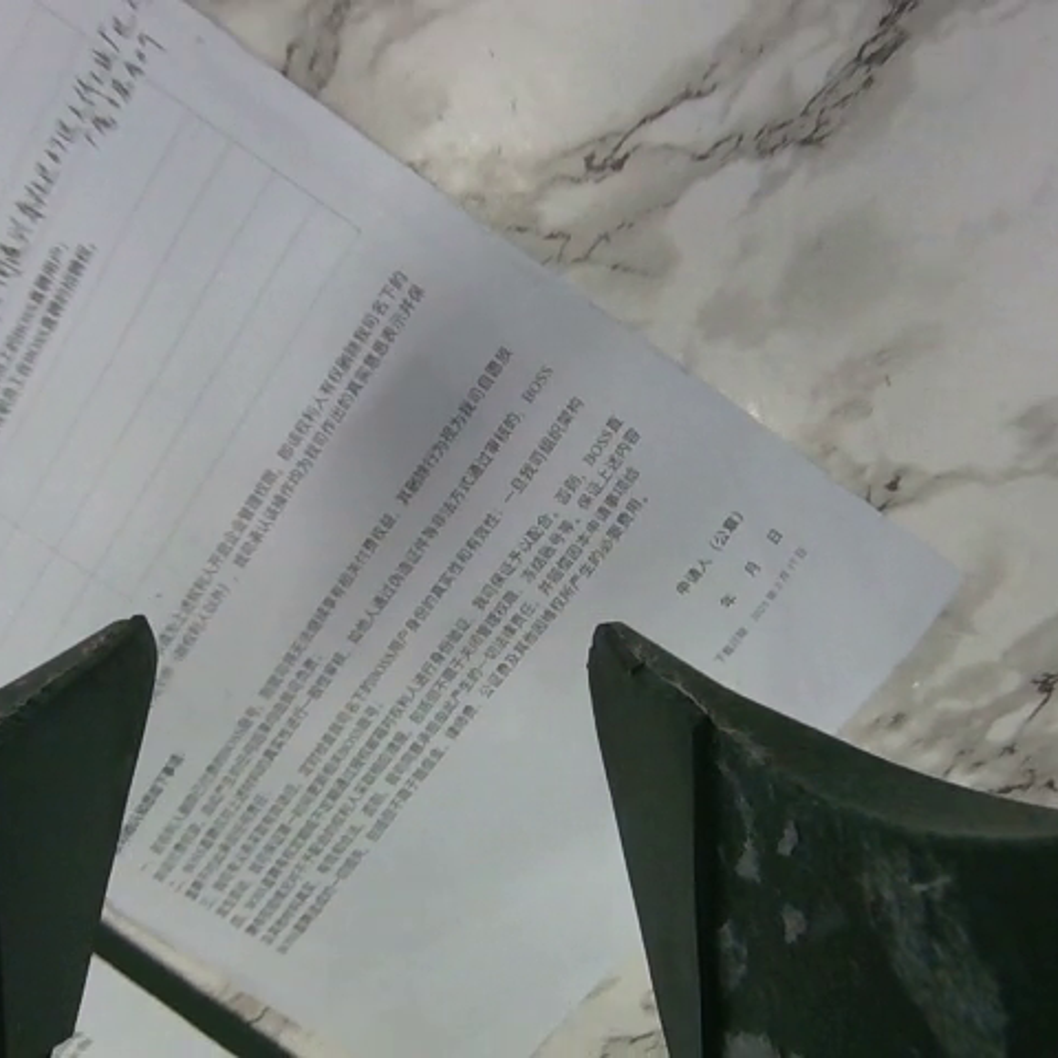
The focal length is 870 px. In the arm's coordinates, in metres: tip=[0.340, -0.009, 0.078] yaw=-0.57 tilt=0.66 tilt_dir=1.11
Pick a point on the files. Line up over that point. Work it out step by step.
Files: at (415, 662)
Going straight down, the gripper lands at: (401, 558)
Offset right in the picture ≈ 0.003 m
Offset up in the picture ≈ -0.028 m
Picture right, in the arm's axes = (cos(yaw), sin(yaw)) = (cos(-0.57), sin(-0.57)) = (0.842, -0.540)
Picture up, in the arm's axes = (-sin(yaw), cos(yaw)) = (0.540, 0.842)
Move = offset right × picture right + offset up × picture up = 0.003 × (0.842, -0.540) + (-0.028) × (0.540, 0.842) = (-0.013, -0.025) m
Target = tip + move = (0.340, -0.009) + (-0.013, -0.025) = (0.327, -0.034) m
Length of the move = √((-0.013)² + (-0.025)²) = 0.028 m
Lined up already (within 0.02 m)? 0.028 ≥ 0.02, so no
